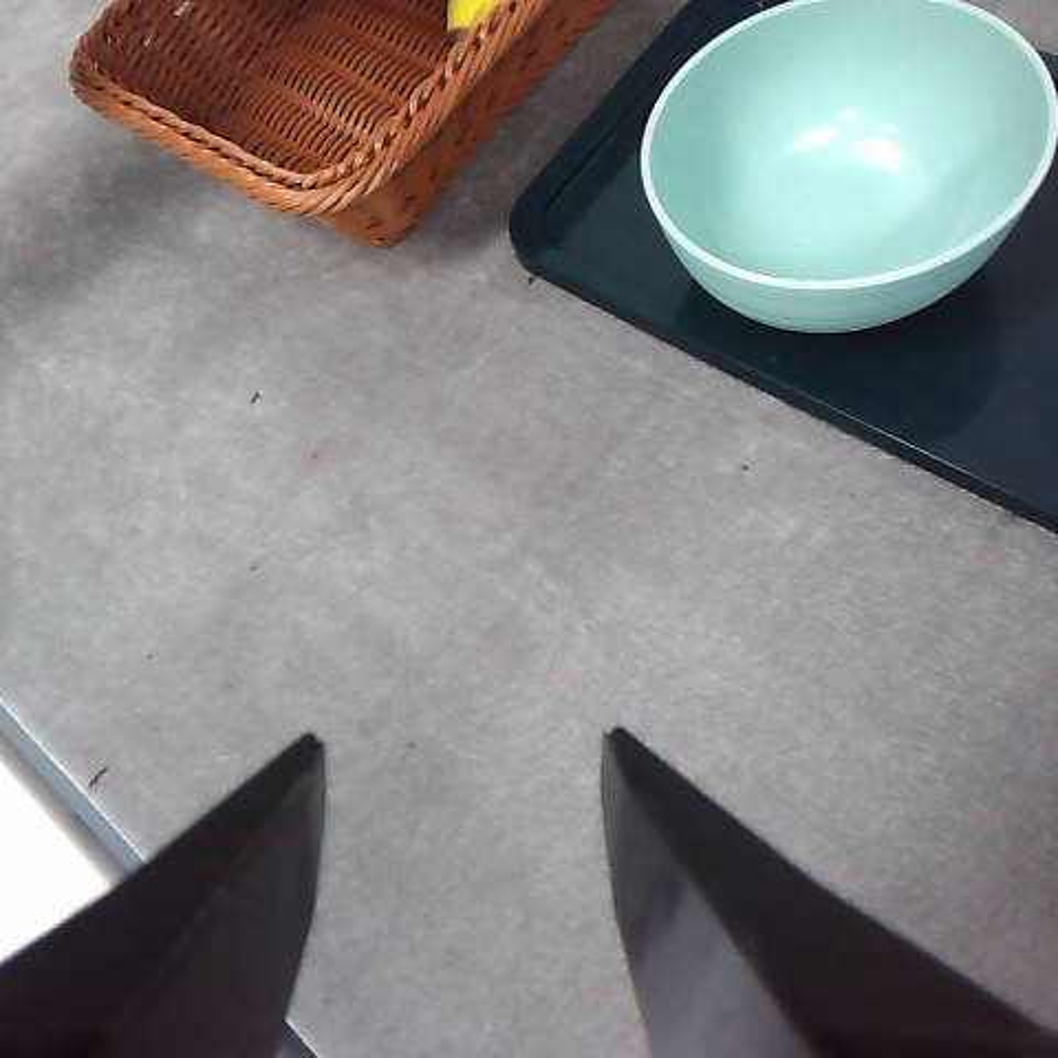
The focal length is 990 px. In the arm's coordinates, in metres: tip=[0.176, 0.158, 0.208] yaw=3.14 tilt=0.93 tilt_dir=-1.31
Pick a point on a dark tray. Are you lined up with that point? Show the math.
Dark tray: pixel (1006, 386)
Where the gripper would land if lowered straight down: (678, 950)
Offset right in the picture ≈ 0.120 m
Offset up in the picture ≈ 0.161 m
Picture right, in the arm's axes = (cos(yaw), sin(yaw)) = (cos(3.14), sin(3.14)) = (-1.000, 0.002)
Picture up, in the arm's axes = (-sin(yaw), cos(yaw)) = (-0.002, -1.000)
Move = offset right × picture right + offset up × picture up = 0.120 × (-1.000, 0.002) + 0.161 × (-0.002, -1.000) = (-0.120, -0.161) m
Goal = tip + move = (0.176, 0.158) + (-0.120, -0.161) = (0.056, -0.003) m
Distance to move = √((-0.120)² + (-0.161)²) = 0.201 m
Lined up (within 0.02 m)? 0.201 ≥ 0.02, so no
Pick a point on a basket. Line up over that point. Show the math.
Basket: pixel (340, 111)
Where the gripper would land if lowered straight down: (678, 950)
Offset right in the picture ≈ -0.113 m
Offset up in the picture ≈ 0.356 m
Picture right, in the arm's axes = (cos(yaw), sin(yaw)) = (cos(3.14), sin(3.14)) = (-1.000, 0.002)
Picture up, in the arm's axes = (-sin(yaw), cos(yaw)) = (-0.002, -1.000)
Move = offset right × picture right + offset up × picture up = -0.113 × (-1.000, 0.002) + 0.356 × (-0.002, -1.000) = (0.112, -0.356) m
Goal = tip + move = (0.176, 0.158) + (0.112, -0.356) = (0.288, -0.198) m
Distance to move = √(0.112² + (-0.356)²) = 0.373 m
Already lined up (within 0.02 m)? 0.373 ≥ 0.02, so no
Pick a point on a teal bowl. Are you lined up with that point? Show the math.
Teal bowl: pixel (845, 153)
Where the gripper would land if lowered straight down: (678, 950)
Offset right in the picture ≈ 0.089 m
Offset up in the picture ≈ 0.261 m
Picture right, in the arm's axes = (cos(yaw), sin(yaw)) = (cos(3.14), sin(3.14)) = (-1.000, 0.002)
Picture up, in the arm's axes = (-sin(yaw), cos(yaw)) = (-0.002, -1.000)
Move = offset right × picture right + offset up × picture up = 0.089 × (-1.000, 0.002) + 0.261 × (-0.002, -1.000) = (-0.090, -0.261) m
Goal = tip + move = (0.176, 0.158) + (-0.090, -0.261) = (0.086, -0.103) m
Distance to move = √((-0.090)² + (-0.261)²) = 0.276 m
Lined up (within 0.02 m)? 0.276 ≥ 0.02, so no
